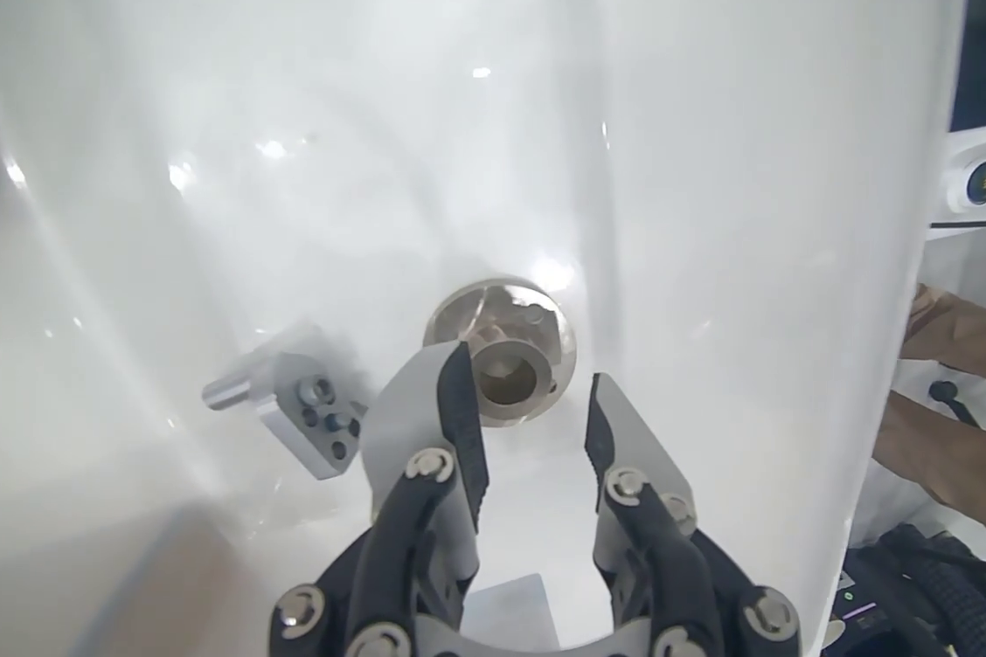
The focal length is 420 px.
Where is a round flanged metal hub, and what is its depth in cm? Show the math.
Position in the image: (501, 347)
Endpoints: (463, 288), (551, 406)
Span in pixels = sqrt((551 - 463)**2 + (406 - 288)**2) = 147 px
True span ~ 5.1 cm
Depth = focal length * true span / span in pixels = 420 * 5.1 / 147 = 14.6 cm
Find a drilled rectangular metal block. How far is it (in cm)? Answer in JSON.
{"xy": [314, 420], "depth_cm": 13.4}
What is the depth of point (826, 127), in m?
0.152
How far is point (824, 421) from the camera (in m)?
0.220
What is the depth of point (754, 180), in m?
0.155
